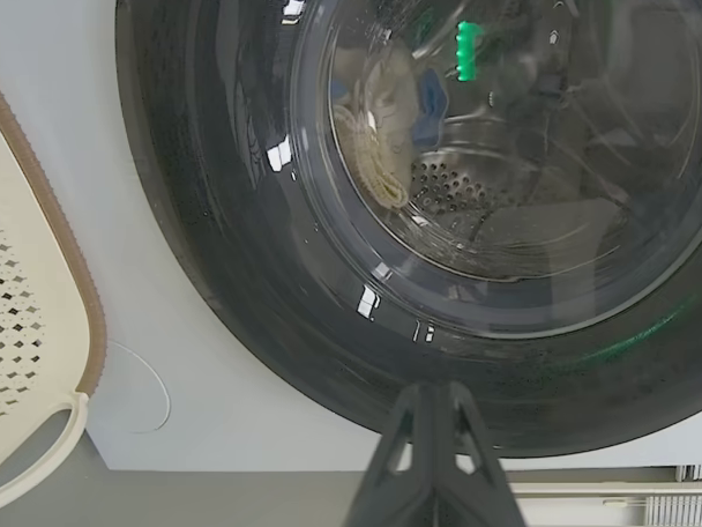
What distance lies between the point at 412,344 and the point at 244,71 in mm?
216

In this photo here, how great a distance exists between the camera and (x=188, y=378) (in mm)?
518

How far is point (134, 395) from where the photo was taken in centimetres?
54.7

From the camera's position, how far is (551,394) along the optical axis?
39.1 centimetres

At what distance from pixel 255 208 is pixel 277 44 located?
104mm

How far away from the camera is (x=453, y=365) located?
414mm

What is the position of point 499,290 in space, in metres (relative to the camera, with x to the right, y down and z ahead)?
(0.113, 0.021, 0.424)

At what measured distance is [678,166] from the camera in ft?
1.142

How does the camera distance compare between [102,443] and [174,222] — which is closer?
[174,222]

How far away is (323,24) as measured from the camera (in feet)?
1.243

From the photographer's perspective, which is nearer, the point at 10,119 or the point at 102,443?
the point at 10,119

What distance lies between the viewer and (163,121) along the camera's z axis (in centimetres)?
37.5

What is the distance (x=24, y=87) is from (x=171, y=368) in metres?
0.239

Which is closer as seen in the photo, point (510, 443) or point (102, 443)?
point (510, 443)

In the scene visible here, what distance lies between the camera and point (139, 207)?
17.82 inches

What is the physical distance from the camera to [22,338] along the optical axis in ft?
1.524

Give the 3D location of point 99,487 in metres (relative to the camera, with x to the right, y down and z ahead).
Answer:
(-0.265, 0.239, 0.633)

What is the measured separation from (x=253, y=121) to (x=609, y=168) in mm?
240

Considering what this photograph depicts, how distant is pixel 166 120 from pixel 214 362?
8.46 inches

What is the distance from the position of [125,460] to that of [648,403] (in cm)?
49.9

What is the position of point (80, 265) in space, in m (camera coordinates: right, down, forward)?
(-0.198, 0.003, 0.454)
